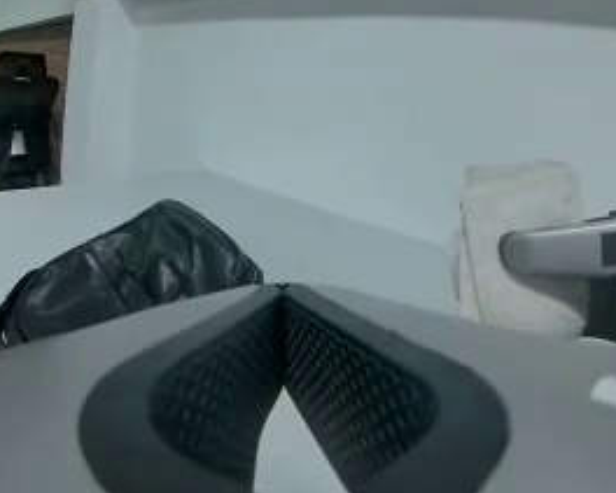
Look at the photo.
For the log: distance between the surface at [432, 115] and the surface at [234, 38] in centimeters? 75.8 centimeters
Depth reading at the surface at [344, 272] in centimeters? 73.8 centimeters
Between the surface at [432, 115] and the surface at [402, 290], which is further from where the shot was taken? The surface at [432, 115]
